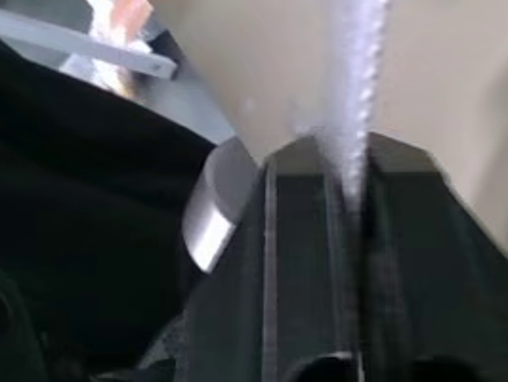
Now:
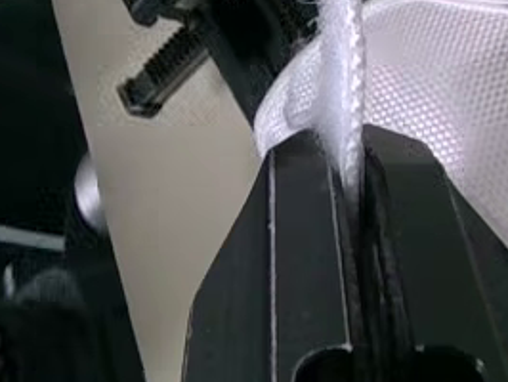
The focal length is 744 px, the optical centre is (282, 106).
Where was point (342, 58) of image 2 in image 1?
moved
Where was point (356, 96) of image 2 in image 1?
moved
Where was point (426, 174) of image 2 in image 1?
on the gripper
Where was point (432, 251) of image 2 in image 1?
on the gripper
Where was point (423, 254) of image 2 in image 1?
on the gripper
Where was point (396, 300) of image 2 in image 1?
on the gripper
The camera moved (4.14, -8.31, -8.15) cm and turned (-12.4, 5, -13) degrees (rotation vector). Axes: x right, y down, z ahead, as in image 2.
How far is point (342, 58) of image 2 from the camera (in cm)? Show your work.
Match in image 1: it moved, so can't triangulate
Depth ≈ 8.5 cm
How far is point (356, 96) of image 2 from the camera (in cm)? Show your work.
Match in image 1: it moved, so can't triangulate
Depth ≈ 8.3 cm
